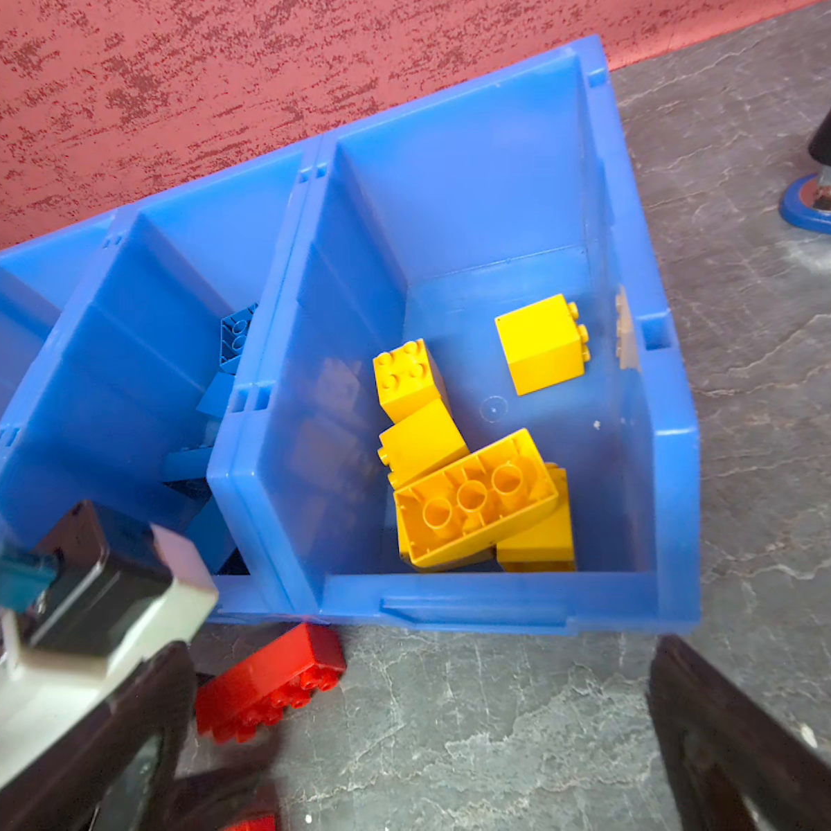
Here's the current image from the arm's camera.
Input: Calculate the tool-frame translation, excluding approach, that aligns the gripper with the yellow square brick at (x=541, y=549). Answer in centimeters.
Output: Right 5.1 cm; down 4.8 cm
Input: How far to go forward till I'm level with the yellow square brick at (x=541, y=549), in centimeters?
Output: 8.7 cm
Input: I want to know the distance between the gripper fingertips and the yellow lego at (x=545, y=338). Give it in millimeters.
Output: 186 mm
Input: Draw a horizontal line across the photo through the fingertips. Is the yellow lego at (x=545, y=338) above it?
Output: Yes
